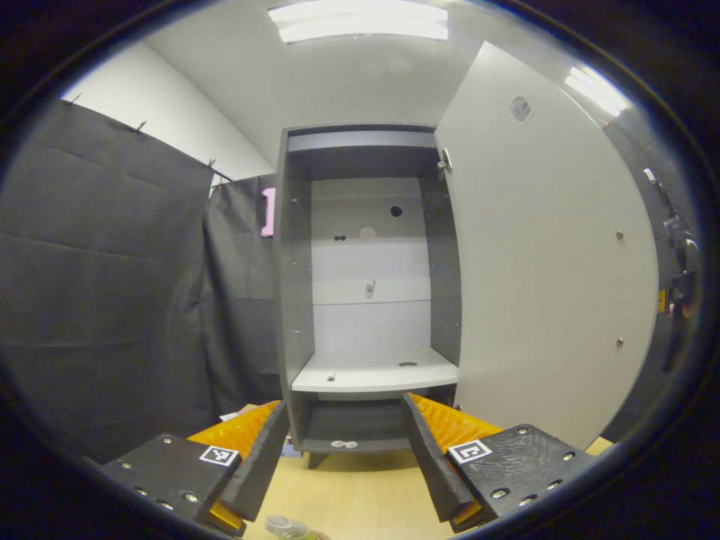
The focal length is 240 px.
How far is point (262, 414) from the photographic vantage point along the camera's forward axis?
0.106 metres

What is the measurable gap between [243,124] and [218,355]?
8.639ft

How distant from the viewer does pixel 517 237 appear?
0.283 metres

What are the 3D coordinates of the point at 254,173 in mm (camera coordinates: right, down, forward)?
(-1168, -1260, 2338)

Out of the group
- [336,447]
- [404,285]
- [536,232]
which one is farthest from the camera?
[404,285]

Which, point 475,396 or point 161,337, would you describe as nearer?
point 475,396

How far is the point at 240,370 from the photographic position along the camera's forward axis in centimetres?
96.3

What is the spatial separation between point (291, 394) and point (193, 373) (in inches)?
31.31

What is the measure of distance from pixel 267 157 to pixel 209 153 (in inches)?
52.23

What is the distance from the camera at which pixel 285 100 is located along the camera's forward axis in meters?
1.717

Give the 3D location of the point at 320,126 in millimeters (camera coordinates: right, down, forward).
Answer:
(-85, -400, 484)

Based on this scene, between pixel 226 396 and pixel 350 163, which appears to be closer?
pixel 350 163

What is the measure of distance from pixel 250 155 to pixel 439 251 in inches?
102.38

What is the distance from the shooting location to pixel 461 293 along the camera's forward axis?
48.3 cm

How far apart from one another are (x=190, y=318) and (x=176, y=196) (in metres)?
0.715

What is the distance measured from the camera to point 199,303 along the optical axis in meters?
0.980

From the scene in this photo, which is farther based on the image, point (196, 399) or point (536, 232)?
point (196, 399)

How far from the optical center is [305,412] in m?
0.510

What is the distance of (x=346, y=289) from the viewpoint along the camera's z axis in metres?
0.726

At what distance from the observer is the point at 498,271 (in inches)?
13.09

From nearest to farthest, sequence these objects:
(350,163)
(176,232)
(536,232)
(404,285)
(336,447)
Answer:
(536,232), (336,447), (350,163), (404,285), (176,232)

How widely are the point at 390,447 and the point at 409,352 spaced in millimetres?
317

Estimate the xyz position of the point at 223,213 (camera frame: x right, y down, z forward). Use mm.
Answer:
(-754, -367, 1155)
